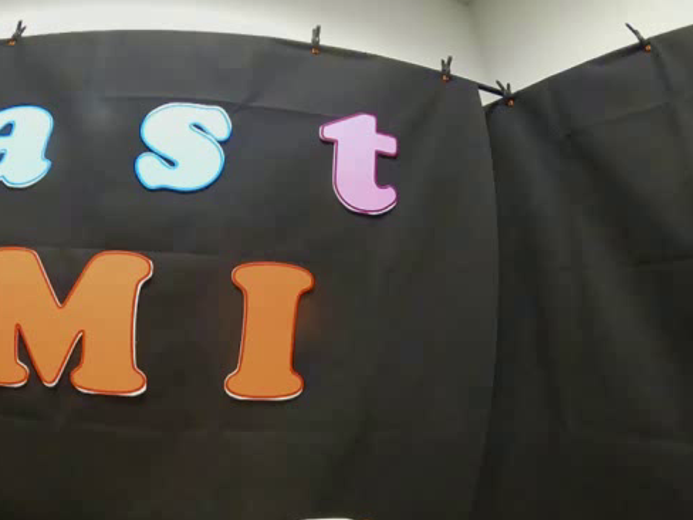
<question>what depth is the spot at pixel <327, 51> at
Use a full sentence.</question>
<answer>From the viewpoint of this photo, the spot at pixel <327, 51> is 110.9 cm away.</answer>
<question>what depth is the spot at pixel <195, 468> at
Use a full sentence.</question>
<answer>From the viewpoint of this photo, the spot at pixel <195, 468> is 79.2 cm away.</answer>
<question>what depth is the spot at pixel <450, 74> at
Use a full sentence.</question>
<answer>From the viewpoint of this photo, the spot at pixel <450, 74> is 124.7 cm away.</answer>
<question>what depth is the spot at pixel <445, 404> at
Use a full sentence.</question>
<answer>From the viewpoint of this photo, the spot at pixel <445, 404> is 101.4 cm away.</answer>
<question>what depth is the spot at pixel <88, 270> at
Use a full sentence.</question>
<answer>From the viewpoint of this photo, the spot at pixel <88, 270> is 78.4 cm away.</answer>
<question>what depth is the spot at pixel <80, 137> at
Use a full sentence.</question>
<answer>From the viewpoint of this photo, the spot at pixel <80, 137> is 83.0 cm away.</answer>
